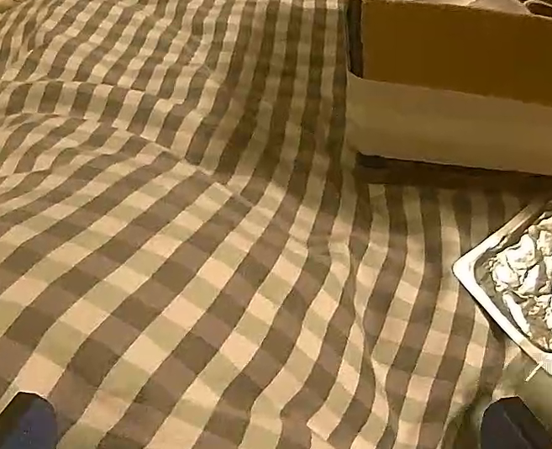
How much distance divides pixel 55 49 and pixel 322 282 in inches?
9.61

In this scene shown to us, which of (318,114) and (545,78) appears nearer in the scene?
(545,78)

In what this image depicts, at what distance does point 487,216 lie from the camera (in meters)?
0.246

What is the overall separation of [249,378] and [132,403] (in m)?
0.039

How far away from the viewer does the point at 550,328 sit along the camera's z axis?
0.654 ft

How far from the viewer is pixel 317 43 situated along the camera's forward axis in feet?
1.158

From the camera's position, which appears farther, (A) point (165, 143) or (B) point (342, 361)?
(A) point (165, 143)

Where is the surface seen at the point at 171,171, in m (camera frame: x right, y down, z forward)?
(-0.042, -0.021, 0.207)

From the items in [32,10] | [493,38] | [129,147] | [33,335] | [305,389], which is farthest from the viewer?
[32,10]

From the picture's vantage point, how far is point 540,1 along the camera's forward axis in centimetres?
32.7

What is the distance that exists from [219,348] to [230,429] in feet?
0.087

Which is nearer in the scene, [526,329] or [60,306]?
[60,306]

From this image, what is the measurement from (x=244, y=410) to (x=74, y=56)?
0.873 ft

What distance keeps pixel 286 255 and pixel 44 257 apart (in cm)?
8.7

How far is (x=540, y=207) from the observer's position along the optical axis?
0.795 feet

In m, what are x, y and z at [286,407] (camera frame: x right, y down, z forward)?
(0.003, 0.053, 0.144)

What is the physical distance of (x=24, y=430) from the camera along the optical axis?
85 millimetres

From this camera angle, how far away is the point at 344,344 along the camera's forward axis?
0.176 m

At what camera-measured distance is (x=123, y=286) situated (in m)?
0.138

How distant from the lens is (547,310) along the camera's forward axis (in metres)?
0.204

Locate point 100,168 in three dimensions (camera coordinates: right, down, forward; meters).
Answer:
(-0.068, -0.022, 0.193)

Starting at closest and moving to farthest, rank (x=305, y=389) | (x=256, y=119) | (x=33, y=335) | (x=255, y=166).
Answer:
1. (x=33, y=335)
2. (x=305, y=389)
3. (x=255, y=166)
4. (x=256, y=119)

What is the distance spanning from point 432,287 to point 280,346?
91 millimetres
